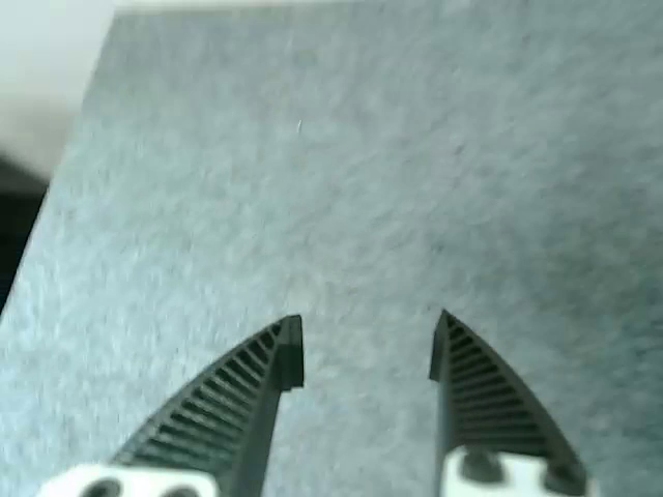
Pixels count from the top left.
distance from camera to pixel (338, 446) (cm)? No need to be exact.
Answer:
about 26 cm
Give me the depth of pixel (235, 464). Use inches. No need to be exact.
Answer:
about 3 in
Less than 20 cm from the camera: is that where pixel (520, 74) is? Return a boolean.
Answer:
false
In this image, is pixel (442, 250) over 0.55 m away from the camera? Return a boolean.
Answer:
false
